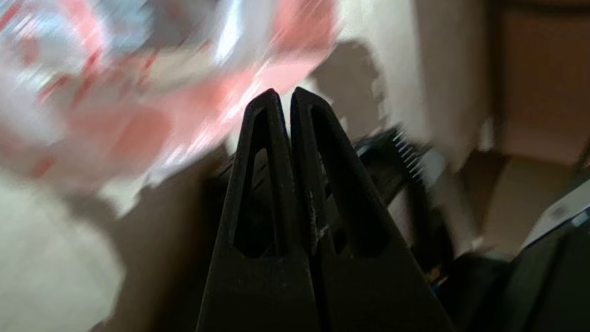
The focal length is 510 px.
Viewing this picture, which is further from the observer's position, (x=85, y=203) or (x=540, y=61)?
(x=540, y=61)

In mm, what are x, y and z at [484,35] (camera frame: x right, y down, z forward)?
(449, -315, 1237)

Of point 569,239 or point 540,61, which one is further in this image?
point 540,61

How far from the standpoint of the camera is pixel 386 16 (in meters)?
0.90

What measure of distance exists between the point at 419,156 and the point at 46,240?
1.273ft

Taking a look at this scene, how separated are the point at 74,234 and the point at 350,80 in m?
0.52

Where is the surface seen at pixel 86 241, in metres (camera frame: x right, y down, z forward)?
(-0.226, 0.082, 0.531)

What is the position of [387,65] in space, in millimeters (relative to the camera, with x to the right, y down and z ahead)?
(167, -185, 936)

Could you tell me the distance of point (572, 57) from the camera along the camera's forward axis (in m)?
1.18

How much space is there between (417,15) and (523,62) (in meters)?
0.40

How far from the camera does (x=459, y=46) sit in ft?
3.75

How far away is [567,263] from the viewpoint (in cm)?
43.4

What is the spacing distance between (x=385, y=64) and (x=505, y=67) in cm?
49.3

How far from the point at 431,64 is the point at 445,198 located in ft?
1.74

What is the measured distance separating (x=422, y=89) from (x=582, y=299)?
70.6 cm

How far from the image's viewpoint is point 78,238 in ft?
1.72

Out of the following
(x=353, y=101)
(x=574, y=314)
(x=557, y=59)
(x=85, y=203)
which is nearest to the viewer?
(x=574, y=314)

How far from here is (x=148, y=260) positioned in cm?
60.4

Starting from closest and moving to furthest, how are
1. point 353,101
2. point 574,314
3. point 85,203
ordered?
1. point 574,314
2. point 85,203
3. point 353,101

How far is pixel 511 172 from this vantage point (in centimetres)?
133.2

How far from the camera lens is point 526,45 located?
121.5 cm

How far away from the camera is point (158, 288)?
62.7 cm

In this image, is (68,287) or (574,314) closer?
(574,314)
